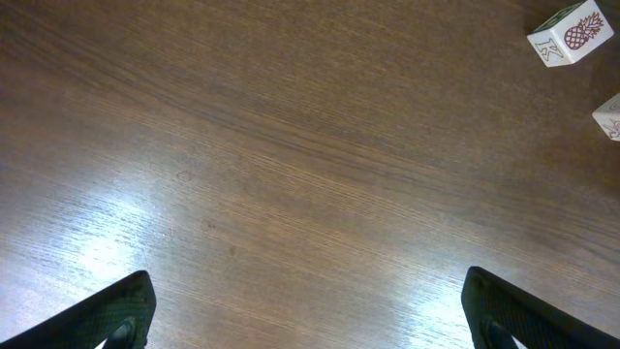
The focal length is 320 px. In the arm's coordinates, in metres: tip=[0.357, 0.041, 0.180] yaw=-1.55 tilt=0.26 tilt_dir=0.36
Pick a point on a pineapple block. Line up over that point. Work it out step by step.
Pineapple block: at (575, 30)
Going straight down, the gripper lands at: (328, 168)
Gap right in the image ≈ 0.167 m
Gap up in the image ≈ 0.107 m
Image right, in the arm's axes = (cos(yaw), sin(yaw)) = (cos(-1.55), sin(-1.55)) = (0.021, -1.000)
Image up, in the arm's axes = (-sin(yaw), cos(yaw)) = (1.000, 0.021)
Move = gap right × image right + gap up × image up = 0.167 × (0.021, -1.000) + 0.107 × (1.000, 0.021) = (0.111, -0.165) m
Target = tip + move = (0.357, 0.041) + (0.111, -0.165) = (0.468, -0.124) m
Distance to move = √(0.111² + (-0.165)²) = 0.199 m
Lined up before the move (within 0.02 m)? 0.199 ≥ 0.02, so no
